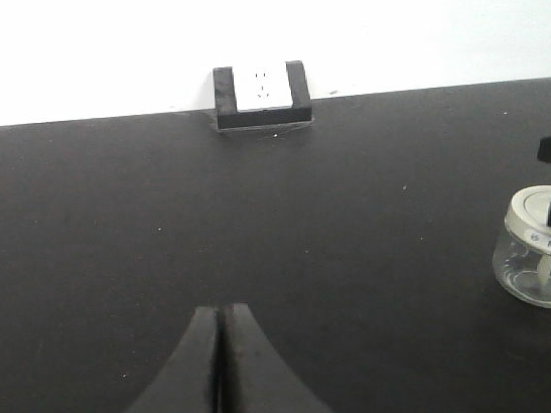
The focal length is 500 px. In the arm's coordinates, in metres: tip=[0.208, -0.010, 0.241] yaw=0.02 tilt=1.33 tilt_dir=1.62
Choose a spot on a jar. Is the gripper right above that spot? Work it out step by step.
Jar: pixel (524, 254)
Going straight down, the gripper lands: below the picture
Gap right in the picture ~ 0.233 m
Gap up in the picture ~ 0.225 m
Picture right, in the arm's axes = (cos(yaw), sin(yaw)) = (cos(0.02), sin(0.02)) = (1.000, 0.020)
Picture up, in the arm's axes = (-sin(yaw), cos(yaw)) = (-0.020, 1.000)
Move = gap right * picture right + gap up * picture up = 0.233 * (1.000, 0.020) + 0.225 * (-0.020, 1.000) = (0.229, 0.230) m
Target = tip + move = (0.208, -0.010) + (0.229, 0.230) = (0.437, 0.220) m
Distance to move = sqrt(0.229**2 + 0.230**2) = 0.325 m
Lined up (within 0.02 m)? 0.325 >= 0.02, so no
